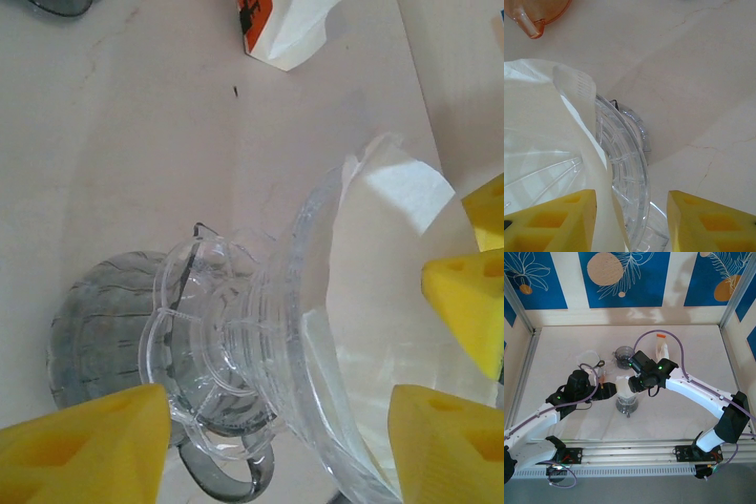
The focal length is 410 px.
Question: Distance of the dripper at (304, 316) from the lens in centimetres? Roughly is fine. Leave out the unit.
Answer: 9

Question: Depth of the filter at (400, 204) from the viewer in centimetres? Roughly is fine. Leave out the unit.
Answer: 14

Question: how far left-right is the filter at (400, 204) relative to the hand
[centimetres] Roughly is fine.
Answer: 4 right

